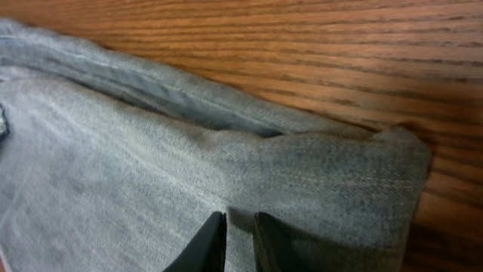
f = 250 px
Is the grey garment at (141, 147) found on the right side of the jaws from the camera's view? Reply YES or NO.
Answer: NO.
What's the remaining forward stroke to the grey garment? (Unit: mm) Just the number.
Answer: 38
In the image seen by the wrist camera, must the arm shift upward or downward to aim at the grey garment?
Answer: up
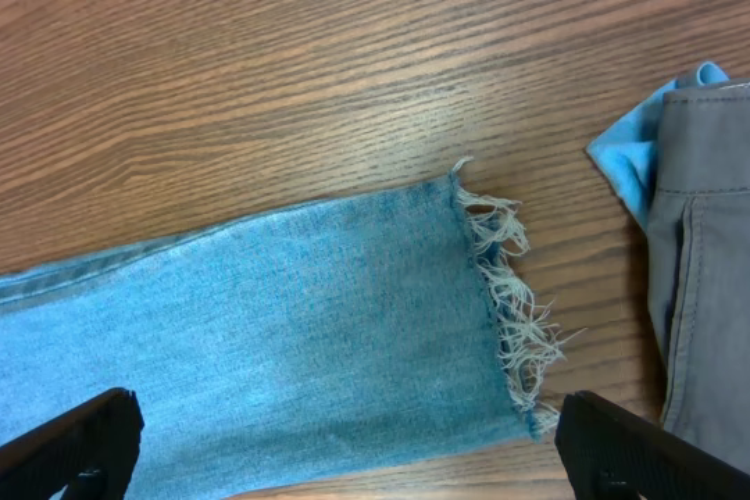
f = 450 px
Is the grey garment at (721, 231) found on the right side of the jaws from the camera's view? Reply YES or NO.
Answer: YES.
What's the remaining forward stroke to the grey garment at (721, 231)? (Unit: mm) Just the number.
Answer: 81
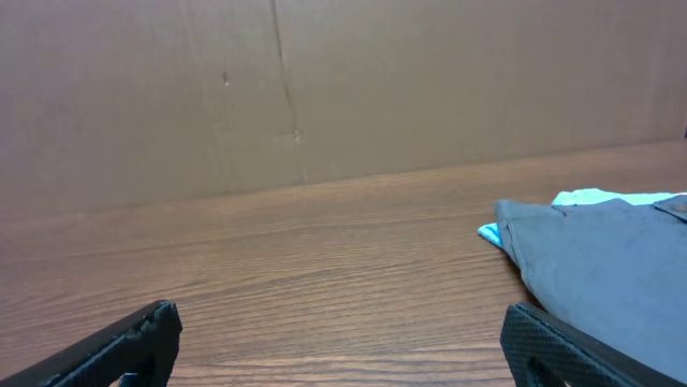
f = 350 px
Is the grey garment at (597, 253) found on the right side of the jaws from the camera's view? Reply YES or NO.
Answer: YES.
What's the remaining forward stroke to the grey garment? (Unit: mm) Just the number.
Answer: 189
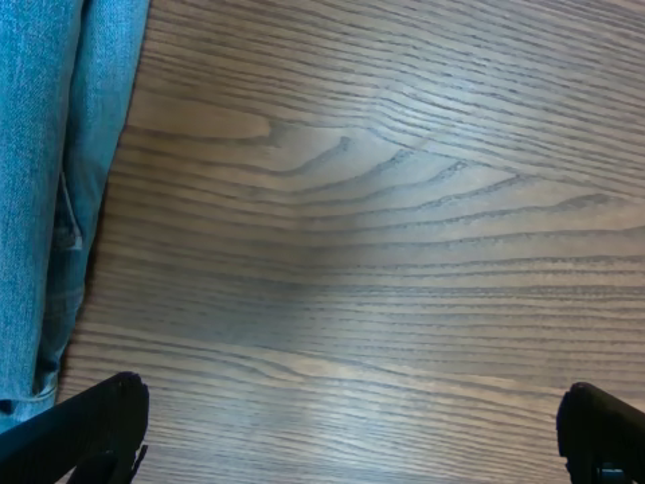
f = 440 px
Is the denim found on the right side of the jaws from the camera's view? Reply YES or NO.
Answer: NO.
What's the remaining forward stroke to the denim? (Unit: mm) Just the number.
Answer: 93
